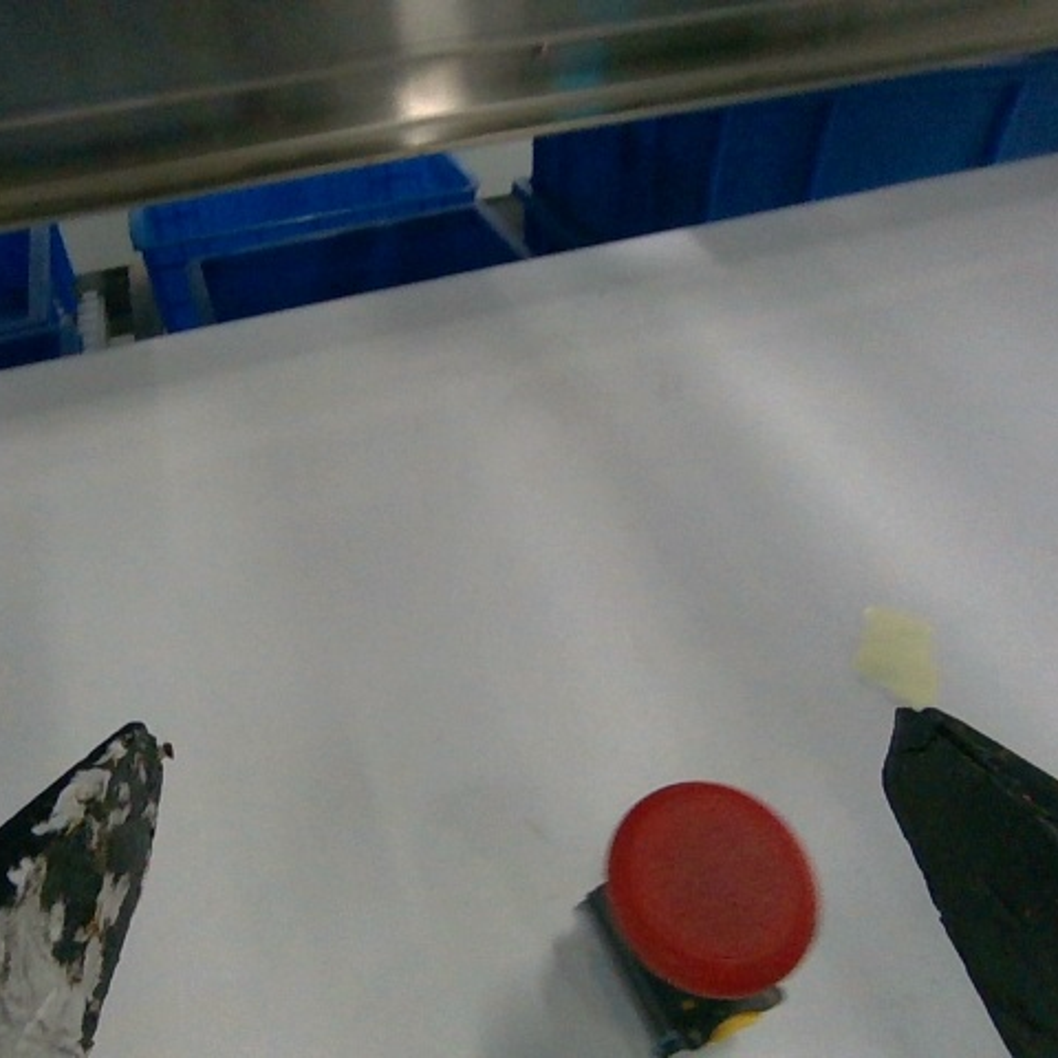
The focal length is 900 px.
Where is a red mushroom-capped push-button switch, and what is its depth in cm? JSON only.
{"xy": [713, 889], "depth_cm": 16.0}
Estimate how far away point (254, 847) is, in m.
0.239
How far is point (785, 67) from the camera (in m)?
0.346
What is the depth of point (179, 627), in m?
0.286
